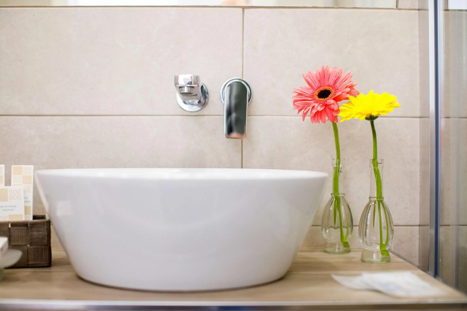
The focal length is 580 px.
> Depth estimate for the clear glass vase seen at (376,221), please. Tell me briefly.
38.3 inches from the camera.
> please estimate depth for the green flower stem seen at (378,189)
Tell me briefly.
It's roughly 38.1 inches from the lens.
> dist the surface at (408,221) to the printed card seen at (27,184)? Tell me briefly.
My estimate is 27.6 inches.
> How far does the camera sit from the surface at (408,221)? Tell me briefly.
It's about 43.8 inches away.
